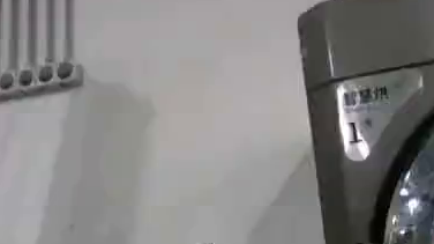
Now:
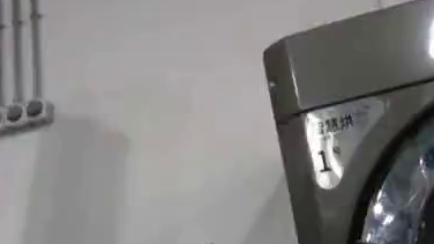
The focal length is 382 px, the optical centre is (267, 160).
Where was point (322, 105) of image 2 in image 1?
[357, 75]
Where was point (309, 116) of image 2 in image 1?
[343, 85]
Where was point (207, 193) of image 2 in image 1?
[229, 164]
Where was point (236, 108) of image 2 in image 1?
[263, 80]
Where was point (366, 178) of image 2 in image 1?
[396, 154]
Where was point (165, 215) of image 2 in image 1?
[186, 183]
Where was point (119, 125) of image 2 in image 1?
[146, 91]
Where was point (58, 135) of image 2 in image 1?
[87, 98]
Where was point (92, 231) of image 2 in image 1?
[115, 194]
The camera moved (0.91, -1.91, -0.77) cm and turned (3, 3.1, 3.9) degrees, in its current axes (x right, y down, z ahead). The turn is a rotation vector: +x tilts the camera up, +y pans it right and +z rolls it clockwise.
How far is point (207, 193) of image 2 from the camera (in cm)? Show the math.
Match in image 1: (229, 164)
Lens distortion: small
With the camera's turn undone = (229, 164) rotated by (-3, -3.1, -3.9) degrees = (209, 187)
Disparity in y = 187 - 193 = -6 px, too small to triangulate
Depth by eye: about 138.9 cm
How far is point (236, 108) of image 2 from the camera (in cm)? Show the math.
Match in image 1: (263, 80)
Lens distortion: small
With the camera's turn undone = (263, 80) rotated by (-3, -3.1, -3.9) degrees = (238, 102)
Disparity in y = 102 - 108 = -6 px, too small to triangulate
Depth by eye: about 142.2 cm
